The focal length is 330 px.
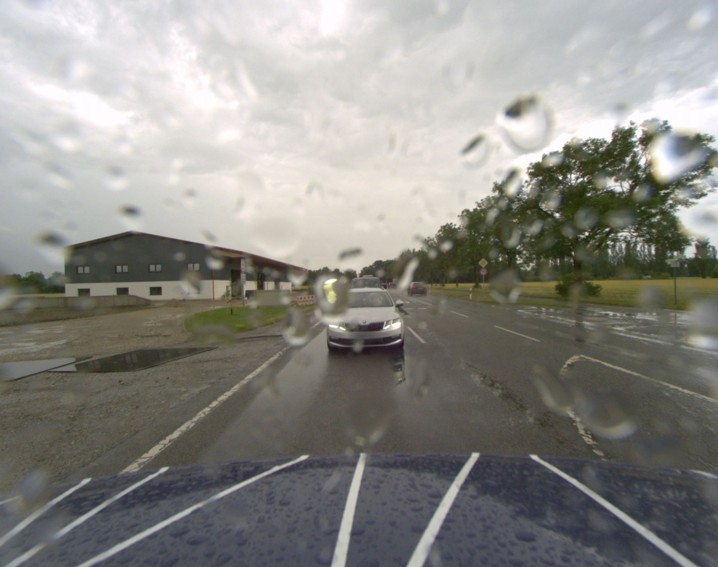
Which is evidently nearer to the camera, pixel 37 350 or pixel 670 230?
pixel 37 350

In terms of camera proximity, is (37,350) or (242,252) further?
(242,252)

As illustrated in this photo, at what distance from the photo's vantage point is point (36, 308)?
35880 mm

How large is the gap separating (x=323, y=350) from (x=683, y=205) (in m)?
25.9

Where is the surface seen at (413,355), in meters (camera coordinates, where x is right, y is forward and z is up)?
(1.24, 7.43, -1.62)

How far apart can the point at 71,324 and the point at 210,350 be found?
62.0 ft

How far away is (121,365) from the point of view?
8.74 meters

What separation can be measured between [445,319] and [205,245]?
150 ft

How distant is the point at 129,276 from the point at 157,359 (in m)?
50.6

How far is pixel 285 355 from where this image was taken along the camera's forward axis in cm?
796

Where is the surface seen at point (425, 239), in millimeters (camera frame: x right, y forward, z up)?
(11228, 55425, 7227)

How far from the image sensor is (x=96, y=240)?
49.4 metres

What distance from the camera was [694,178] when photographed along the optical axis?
75.3 ft

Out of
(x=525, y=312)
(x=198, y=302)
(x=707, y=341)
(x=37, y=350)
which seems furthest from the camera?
(x=198, y=302)

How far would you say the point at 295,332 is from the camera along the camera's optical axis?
11926 millimetres

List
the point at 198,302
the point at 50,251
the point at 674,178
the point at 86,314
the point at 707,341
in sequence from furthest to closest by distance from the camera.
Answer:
the point at 50,251 → the point at 198,302 → the point at 86,314 → the point at 674,178 → the point at 707,341

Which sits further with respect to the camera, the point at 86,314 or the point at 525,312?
the point at 86,314

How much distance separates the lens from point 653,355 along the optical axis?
701 cm

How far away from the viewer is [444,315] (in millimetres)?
15650

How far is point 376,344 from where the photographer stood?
6833 mm

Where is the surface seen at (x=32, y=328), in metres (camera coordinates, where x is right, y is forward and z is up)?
(-19.49, 20.13, -2.74)

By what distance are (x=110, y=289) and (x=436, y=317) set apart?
54.2 m

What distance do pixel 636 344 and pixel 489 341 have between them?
355 cm
